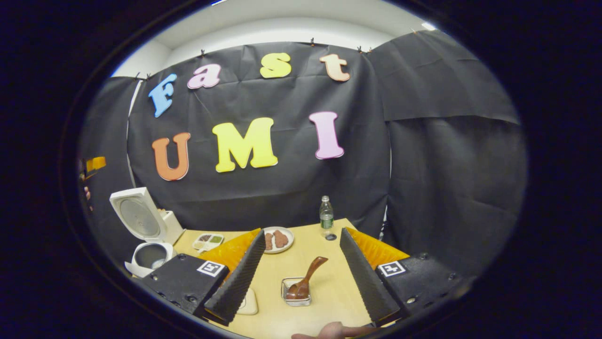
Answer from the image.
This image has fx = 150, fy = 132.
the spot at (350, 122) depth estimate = 85.3 cm
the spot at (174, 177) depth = 64.7 cm
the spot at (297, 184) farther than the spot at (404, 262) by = 75.8 cm
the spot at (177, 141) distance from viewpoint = 63.5 cm
